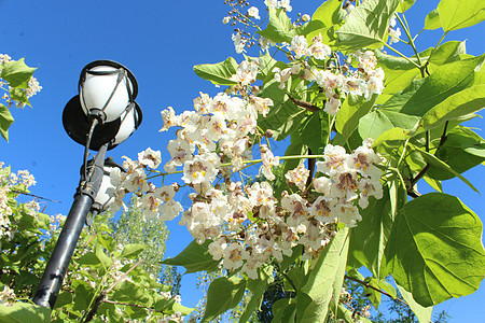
Depth comparison between the thin twig at column 374, row 289 and the large green leaf at column 372, row 233: which is farther?
[A] the thin twig
[B] the large green leaf
=> A
what is distance of the white flower cluster at column 288, row 218 to the camera
[A] 532 millimeters
[B] 805 millimeters
=> A
how far is it the thin twig at column 374, row 289 to the white flower cluster at column 288, row 218
[A] 95 millimeters
[B] 161 millimeters
[C] 463 millimeters
[D] 273 millimeters
=> D
What's the camera's distance to the point at column 433, row 97?
[A] 244 millimeters
[B] 515 millimeters
[C] 1085 millimeters
[D] 2287 millimeters
=> B
I'd like the distance from the camera to the point at column 253, row 201.
[A] 301 millimeters
[B] 551 millimeters
=> B
How distant is the large green leaf at column 372, row 233 from the point at column 210, row 102?
[A] 258 millimeters
[B] 429 millimeters
=> A
What's the depth of the point at column 149, row 195 in this frame?
[A] 355 millimeters
[B] 144 millimeters
[C] 226 millimeters
[D] 556 millimeters
=> D
camera to the point at column 210, row 102 distance pls
[A] 531 millimeters
[B] 1126 millimeters
=> A
